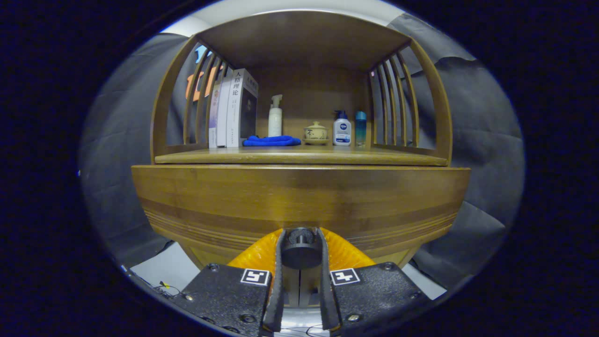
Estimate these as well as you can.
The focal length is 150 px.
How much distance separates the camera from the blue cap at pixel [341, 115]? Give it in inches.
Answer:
18.6
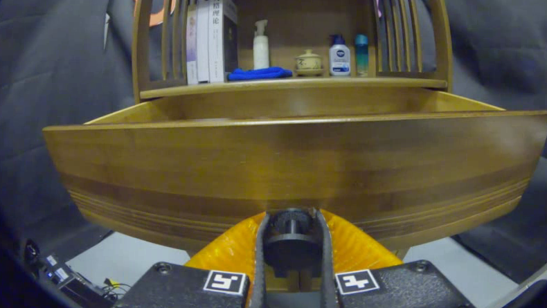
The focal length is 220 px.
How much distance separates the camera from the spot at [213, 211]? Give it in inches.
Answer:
6.2
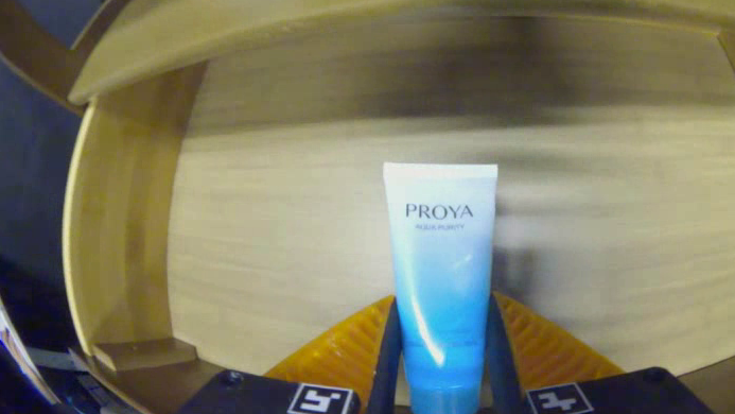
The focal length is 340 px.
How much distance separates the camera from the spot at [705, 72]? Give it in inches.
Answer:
5.4
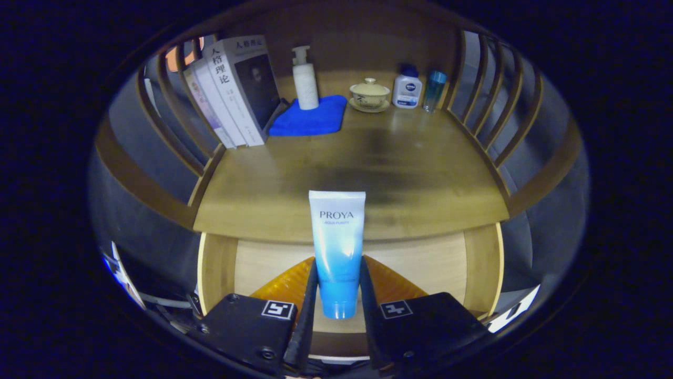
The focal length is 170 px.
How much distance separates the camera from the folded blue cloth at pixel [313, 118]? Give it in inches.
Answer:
11.8
